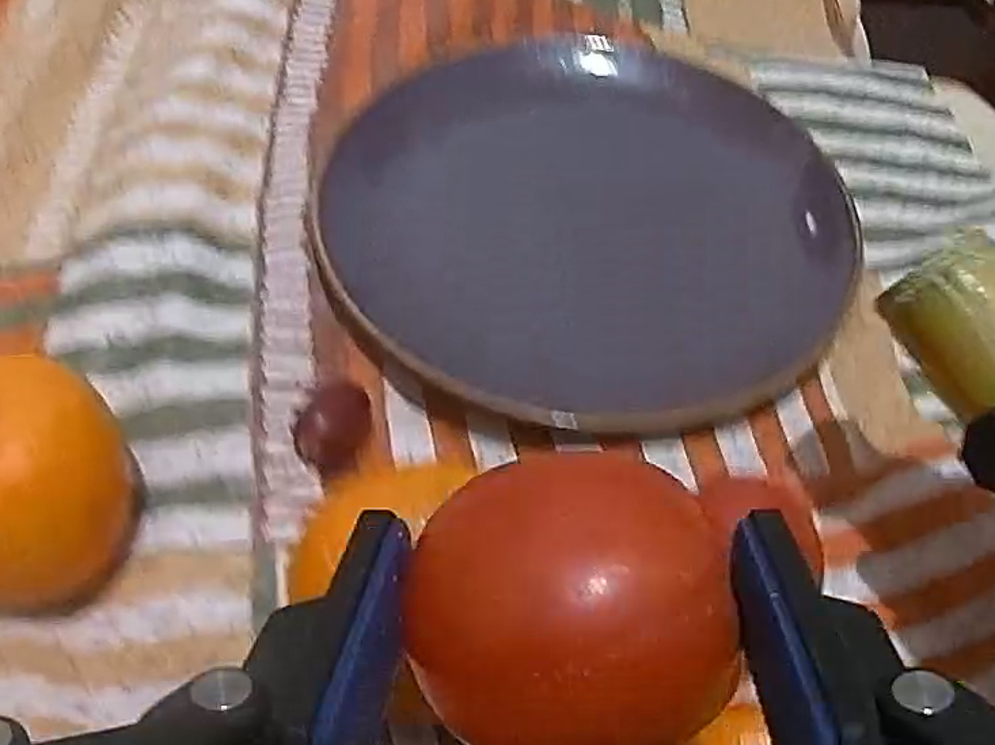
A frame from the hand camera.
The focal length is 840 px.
(1) Does the purple plate @ (x=576, y=232) stay within the width that fits between gripper fingers opened to 30 centimeters? (yes/no)
Solution: Yes
(2) Seen from the wrist camera, is moving the purple plate @ (x=576, y=232) toward the plum a move to the right or to the left?
Solution: Left
(3) What vertical direction in the picture is the purple plate @ (x=576, y=232) from the plum, up or down?
Solution: Up
